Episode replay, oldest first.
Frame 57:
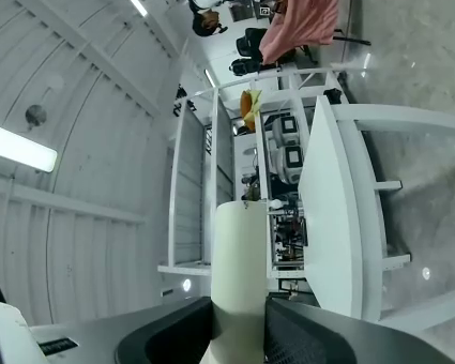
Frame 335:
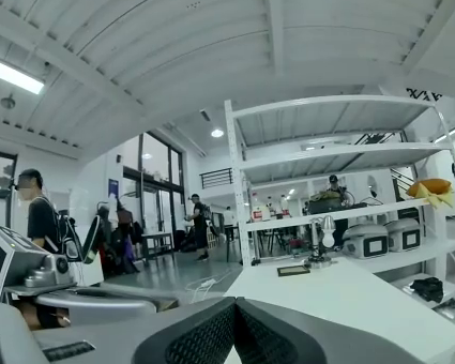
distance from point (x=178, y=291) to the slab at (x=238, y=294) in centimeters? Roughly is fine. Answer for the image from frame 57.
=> 617 cm.
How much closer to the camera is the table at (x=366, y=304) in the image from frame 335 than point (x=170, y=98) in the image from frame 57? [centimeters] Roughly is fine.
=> 275 cm.
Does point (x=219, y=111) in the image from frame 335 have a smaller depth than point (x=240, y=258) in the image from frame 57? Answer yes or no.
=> No.
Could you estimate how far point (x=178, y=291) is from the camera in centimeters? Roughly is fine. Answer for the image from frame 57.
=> 470 cm.
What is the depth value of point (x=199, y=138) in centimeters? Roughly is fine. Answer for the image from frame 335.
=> 621 cm.
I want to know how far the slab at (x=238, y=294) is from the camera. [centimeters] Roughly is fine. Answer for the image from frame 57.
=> 8 cm.
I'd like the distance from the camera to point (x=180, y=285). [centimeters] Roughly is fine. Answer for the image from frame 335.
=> 188 cm.
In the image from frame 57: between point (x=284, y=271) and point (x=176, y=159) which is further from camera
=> Point (x=176, y=159).
